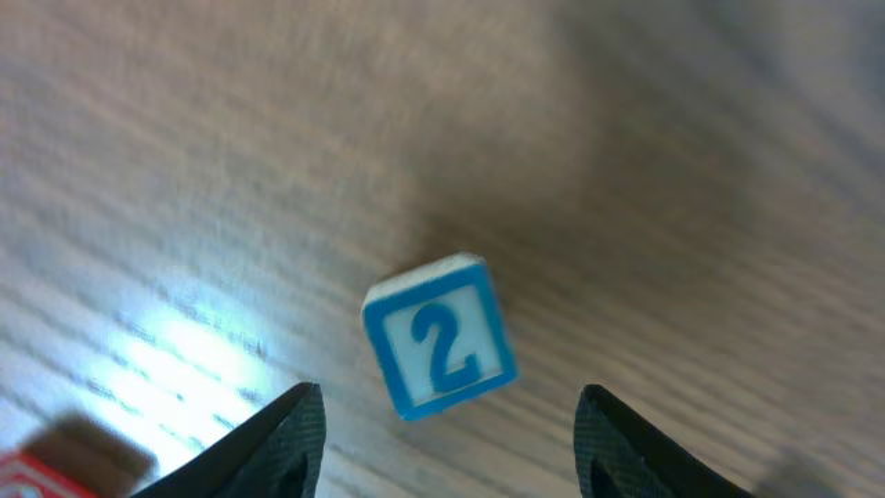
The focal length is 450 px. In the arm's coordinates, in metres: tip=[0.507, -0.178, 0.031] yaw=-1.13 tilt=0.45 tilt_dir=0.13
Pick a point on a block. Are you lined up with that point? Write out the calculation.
Block: pixel (432, 311)
Going straight down, the gripper lands at: (437, 397)
Gap right in the picture ≈ -0.001 m
Gap up in the picture ≈ 0.019 m
Picture right, in the arm's axes = (cos(yaw), sin(yaw)) = (cos(-1.13), sin(-1.13)) = (0.427, -0.904)
Picture up, in the arm's axes = (-sin(yaw), cos(yaw)) = (0.904, 0.427)
Move = gap right × picture right + gap up × picture up = -0.001 × (0.427, -0.904) + 0.019 × (0.904, 0.427) = (0.017, 0.009) m
Target = tip + move = (0.507, -0.178) + (0.017, 0.009) = (0.524, -0.169) m
Length of the move = √(0.017² + 0.009²) = 0.019 m
Lined up (within 0.02 m)? 0.019 < 0.02, so yes
